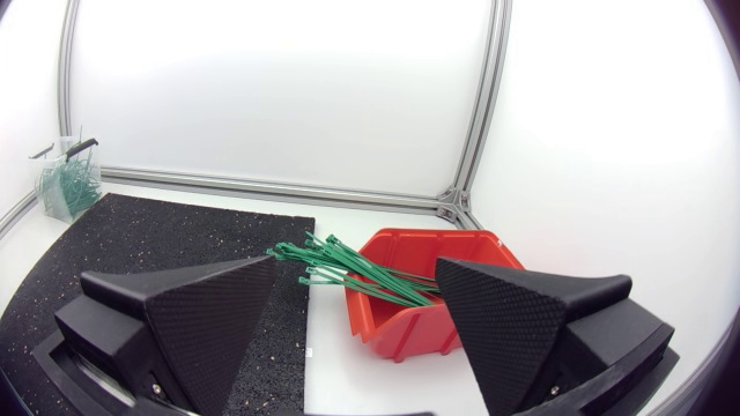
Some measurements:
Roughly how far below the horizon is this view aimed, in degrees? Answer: ~28 degrees
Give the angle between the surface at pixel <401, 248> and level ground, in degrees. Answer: ~87 degrees
